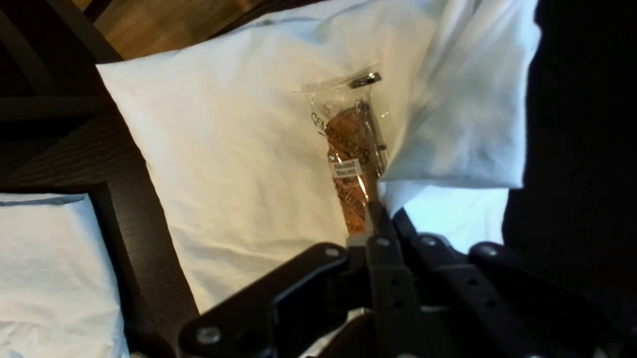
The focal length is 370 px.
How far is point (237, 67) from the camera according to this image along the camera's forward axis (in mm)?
236

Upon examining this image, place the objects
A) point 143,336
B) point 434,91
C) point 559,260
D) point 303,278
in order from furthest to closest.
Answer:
1. point 143,336
2. point 559,260
3. point 434,91
4. point 303,278

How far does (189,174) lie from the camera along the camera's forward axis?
0.28 metres

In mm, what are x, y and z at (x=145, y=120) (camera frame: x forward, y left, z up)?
(263, 124, 42)

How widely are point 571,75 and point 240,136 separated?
0.664ft

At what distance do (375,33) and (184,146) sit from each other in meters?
0.16

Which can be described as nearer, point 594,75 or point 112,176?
point 594,75

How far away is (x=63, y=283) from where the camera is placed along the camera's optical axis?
0.35 meters

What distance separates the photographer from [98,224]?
1.112 ft

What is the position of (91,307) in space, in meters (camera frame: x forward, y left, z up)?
(0.348, 0.216, -0.123)

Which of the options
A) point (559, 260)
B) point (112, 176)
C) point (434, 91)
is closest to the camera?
point (434, 91)

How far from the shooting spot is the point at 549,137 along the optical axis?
0.21m

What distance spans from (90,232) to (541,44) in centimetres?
37.0

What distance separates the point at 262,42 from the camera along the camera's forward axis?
0.742 ft

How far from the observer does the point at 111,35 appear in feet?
3.81

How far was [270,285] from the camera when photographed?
0.10m

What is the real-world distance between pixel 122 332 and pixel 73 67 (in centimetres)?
45.1

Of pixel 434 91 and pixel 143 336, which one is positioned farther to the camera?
pixel 143 336

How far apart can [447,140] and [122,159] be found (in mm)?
265

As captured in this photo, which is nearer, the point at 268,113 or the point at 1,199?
the point at 268,113

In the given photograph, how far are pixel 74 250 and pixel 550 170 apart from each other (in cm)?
38.5

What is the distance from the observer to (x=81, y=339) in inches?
14.15

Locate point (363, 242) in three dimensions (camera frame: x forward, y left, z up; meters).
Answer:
(0.137, -0.017, -0.024)
